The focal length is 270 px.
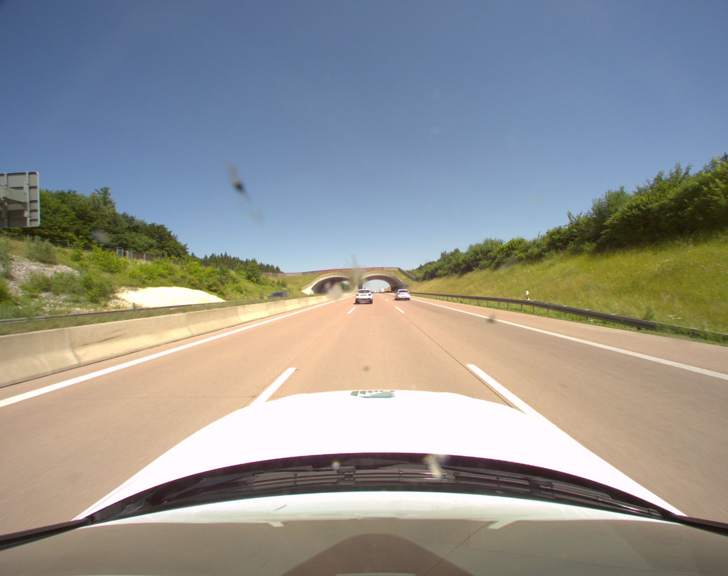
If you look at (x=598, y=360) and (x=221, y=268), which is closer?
(x=598, y=360)

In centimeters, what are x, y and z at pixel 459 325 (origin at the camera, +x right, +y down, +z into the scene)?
(354, 152, 1064)

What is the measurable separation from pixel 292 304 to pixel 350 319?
9.47 m

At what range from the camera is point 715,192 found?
16153 mm

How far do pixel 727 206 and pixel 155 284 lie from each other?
6175cm

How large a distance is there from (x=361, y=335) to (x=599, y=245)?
87.3 feet

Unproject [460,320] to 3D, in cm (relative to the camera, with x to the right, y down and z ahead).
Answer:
(419, 153, 1255)

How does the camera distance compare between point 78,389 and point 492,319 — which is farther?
point 492,319

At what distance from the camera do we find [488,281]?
37.5 metres

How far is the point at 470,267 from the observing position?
5634 cm

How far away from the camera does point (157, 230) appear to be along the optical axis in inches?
3093

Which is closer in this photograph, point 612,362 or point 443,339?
point 612,362

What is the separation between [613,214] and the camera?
2485 centimetres

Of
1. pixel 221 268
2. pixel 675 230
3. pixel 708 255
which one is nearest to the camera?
pixel 708 255

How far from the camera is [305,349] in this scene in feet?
22.7

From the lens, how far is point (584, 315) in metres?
12.5

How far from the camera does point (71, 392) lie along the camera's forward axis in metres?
4.22

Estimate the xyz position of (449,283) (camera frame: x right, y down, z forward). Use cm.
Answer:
(1644, -59, 5548)

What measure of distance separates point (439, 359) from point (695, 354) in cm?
549

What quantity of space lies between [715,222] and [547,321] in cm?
1539

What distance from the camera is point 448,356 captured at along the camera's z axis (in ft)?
19.3

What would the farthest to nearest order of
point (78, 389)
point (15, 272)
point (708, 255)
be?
1. point (15, 272)
2. point (708, 255)
3. point (78, 389)

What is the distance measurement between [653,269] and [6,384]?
957 inches
